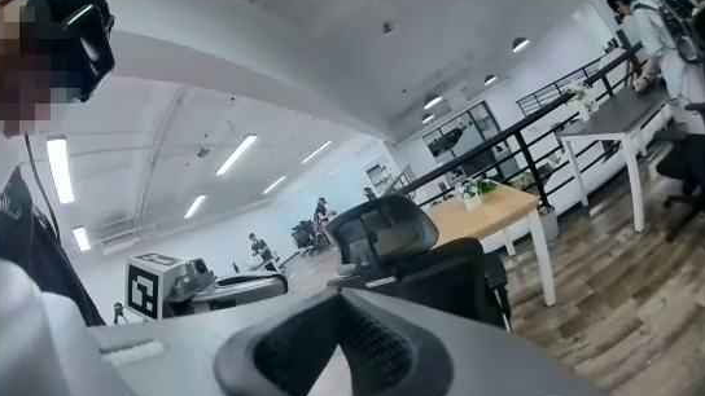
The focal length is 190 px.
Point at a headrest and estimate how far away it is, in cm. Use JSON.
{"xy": [386, 231], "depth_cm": 53.4}
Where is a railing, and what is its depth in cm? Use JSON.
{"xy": [516, 131], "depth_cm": 145.4}
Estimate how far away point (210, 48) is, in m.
0.782
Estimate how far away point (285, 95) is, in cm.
146.8
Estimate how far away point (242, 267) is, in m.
5.636
